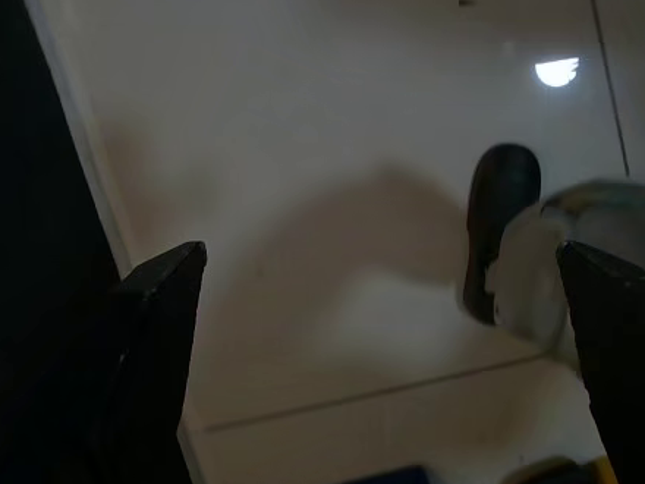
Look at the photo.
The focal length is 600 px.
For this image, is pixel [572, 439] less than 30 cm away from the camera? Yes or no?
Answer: No
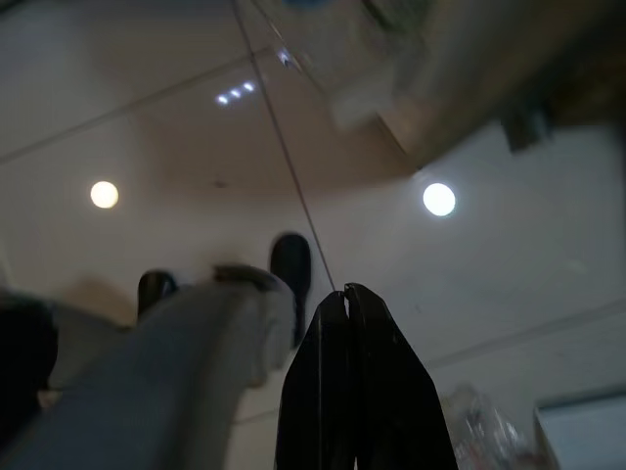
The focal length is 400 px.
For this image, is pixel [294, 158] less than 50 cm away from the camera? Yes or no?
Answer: No
